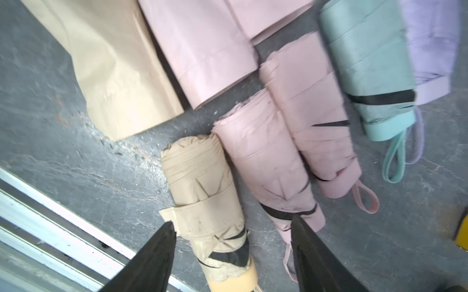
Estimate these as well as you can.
Should the jaws be shifted right to match up with the bare pink umbrella at [298, 77]? Write 1 for yes and 0 for no.
1
Give the up/down error between the gripper's forward axis and the bare pink umbrella at [298, 77], measured in the wrist camera view. (in centimeters)
7.1 cm up
